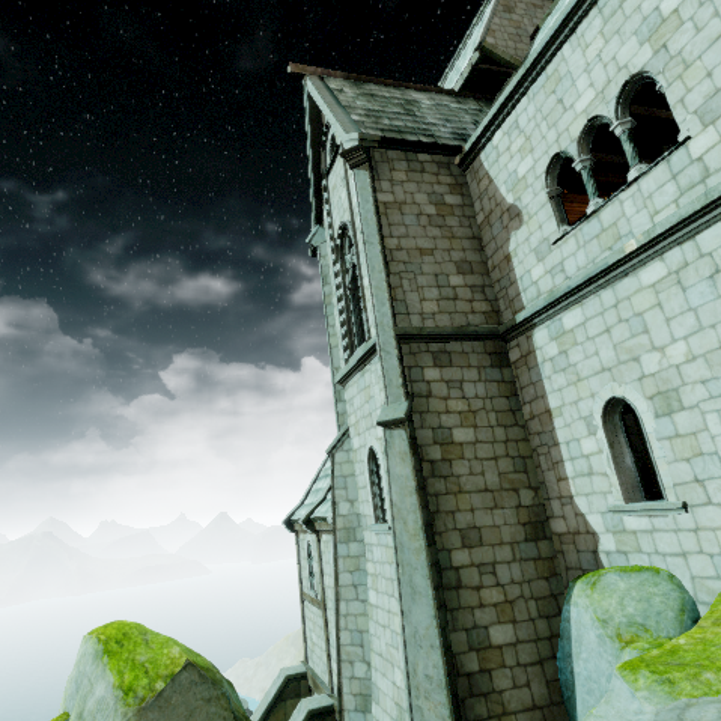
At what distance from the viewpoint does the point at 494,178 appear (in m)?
12.5

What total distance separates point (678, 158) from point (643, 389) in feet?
12.5

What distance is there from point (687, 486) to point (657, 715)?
4001mm

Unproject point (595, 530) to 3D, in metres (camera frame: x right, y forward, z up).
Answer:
(4.52, 9.86, -3.29)

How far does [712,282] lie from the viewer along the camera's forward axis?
7.65 metres

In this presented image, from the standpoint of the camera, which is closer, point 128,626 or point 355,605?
point 128,626

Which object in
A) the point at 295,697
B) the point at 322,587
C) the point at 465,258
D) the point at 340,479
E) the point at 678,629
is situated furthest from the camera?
the point at 295,697

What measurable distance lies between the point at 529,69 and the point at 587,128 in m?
2.31

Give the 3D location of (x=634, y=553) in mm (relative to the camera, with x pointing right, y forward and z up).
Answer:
(4817, 9056, -3398)

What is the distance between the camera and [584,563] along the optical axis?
1013 cm

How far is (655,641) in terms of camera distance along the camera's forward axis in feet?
25.3

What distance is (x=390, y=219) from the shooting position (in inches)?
488

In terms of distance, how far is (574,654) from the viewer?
29.5 feet

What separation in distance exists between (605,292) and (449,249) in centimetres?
428

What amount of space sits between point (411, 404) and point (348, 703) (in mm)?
8018

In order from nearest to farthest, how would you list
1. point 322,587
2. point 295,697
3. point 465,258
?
1. point 465,258
2. point 322,587
3. point 295,697

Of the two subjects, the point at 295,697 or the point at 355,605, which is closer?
the point at 355,605

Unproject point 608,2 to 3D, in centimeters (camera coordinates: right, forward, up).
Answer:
(460, 918, 669)

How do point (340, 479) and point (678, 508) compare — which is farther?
point (340, 479)

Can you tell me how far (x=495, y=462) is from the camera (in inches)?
437

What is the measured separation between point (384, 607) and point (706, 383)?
8255 millimetres

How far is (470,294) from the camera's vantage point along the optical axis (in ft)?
40.6

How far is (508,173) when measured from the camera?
1204 centimetres
